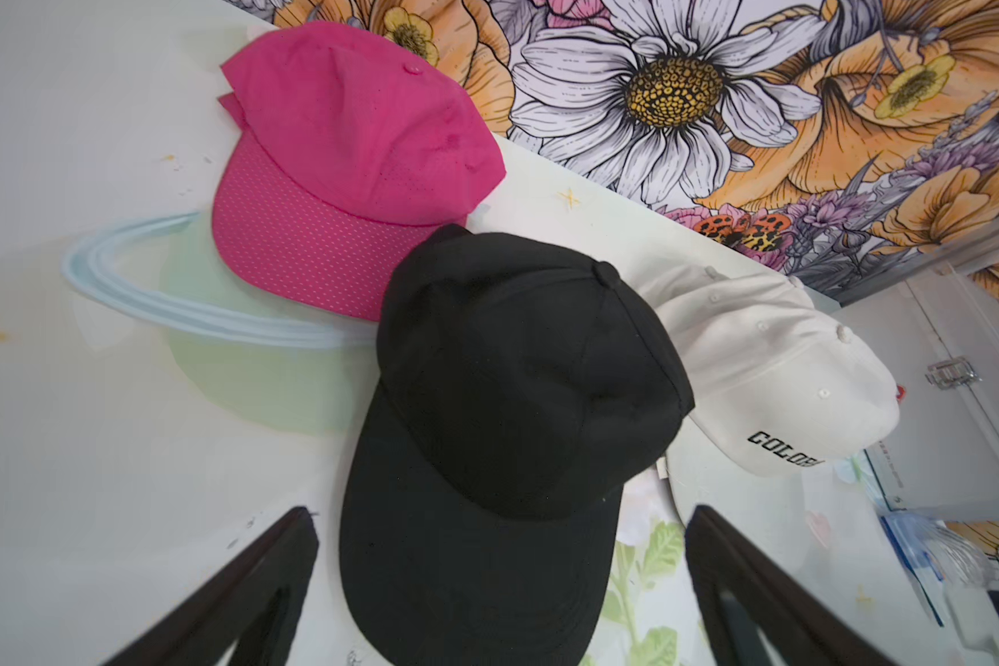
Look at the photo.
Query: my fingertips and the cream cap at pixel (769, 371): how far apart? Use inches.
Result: Roughly 11.5 in.
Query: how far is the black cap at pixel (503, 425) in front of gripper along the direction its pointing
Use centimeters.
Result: Something like 8.0 cm.
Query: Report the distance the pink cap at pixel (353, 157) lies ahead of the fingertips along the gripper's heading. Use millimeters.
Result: Close to 216 mm.
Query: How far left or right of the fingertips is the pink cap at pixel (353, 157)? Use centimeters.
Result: Probably 10.3 cm left.
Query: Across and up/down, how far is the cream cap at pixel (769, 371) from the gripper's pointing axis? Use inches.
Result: Move 8.1 in right and 3.4 in down.
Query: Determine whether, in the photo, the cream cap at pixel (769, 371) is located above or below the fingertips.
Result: In the photo, the cream cap at pixel (769, 371) is above the fingertips.
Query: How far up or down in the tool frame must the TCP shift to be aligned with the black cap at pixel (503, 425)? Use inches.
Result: The gripper should go 1.6 in down.
